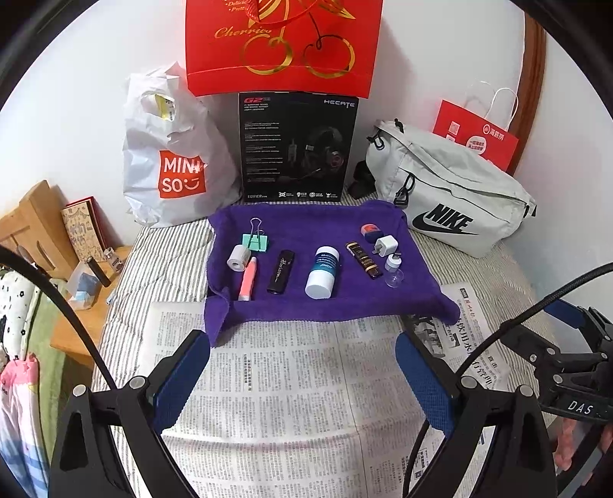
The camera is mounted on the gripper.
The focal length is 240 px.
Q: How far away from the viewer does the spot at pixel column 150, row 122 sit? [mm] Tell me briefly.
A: Roughly 235 millimetres from the viewpoint.
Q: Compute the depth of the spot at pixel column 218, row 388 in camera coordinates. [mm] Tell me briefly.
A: 228 millimetres or so.
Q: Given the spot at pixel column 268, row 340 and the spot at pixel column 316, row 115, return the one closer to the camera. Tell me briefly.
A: That's the spot at pixel column 268, row 340.
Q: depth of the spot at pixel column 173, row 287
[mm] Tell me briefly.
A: Looks like 325 millimetres.
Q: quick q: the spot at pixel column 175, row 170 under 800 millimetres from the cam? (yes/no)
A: yes
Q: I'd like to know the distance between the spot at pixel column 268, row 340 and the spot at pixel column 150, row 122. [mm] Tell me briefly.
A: That's roughly 340 millimetres.
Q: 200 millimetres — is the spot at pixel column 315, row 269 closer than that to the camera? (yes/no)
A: no
